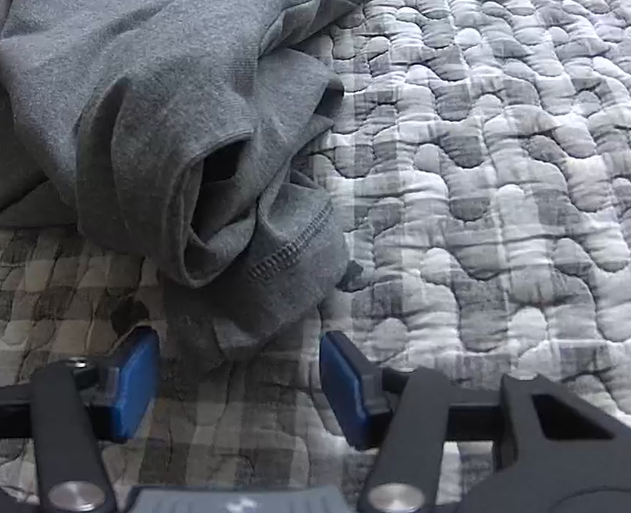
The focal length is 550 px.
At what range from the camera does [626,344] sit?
0.516 ft

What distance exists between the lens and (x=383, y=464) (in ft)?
0.22

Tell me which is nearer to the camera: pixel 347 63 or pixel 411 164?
pixel 411 164

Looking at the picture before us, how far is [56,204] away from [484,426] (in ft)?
0.72

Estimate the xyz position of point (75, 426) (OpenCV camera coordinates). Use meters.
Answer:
(-0.034, 0.026, 0.072)

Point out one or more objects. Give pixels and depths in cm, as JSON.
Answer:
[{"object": "grey-and-white checked quilt", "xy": [563, 161], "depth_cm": 19.8}]

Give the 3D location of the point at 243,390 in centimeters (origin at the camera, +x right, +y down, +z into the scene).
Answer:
(-2.3, 4.5, 17.9)

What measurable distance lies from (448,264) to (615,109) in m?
0.11

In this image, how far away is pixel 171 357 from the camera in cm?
19.0

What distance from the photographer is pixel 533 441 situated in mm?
72

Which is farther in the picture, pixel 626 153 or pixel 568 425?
pixel 626 153

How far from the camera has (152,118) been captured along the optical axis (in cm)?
12.7

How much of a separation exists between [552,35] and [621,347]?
161 millimetres

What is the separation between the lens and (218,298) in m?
0.17

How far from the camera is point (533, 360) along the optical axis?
0.16 meters

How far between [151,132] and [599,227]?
15.6cm

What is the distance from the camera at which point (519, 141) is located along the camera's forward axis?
20.8cm

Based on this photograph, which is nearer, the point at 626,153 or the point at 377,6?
the point at 626,153
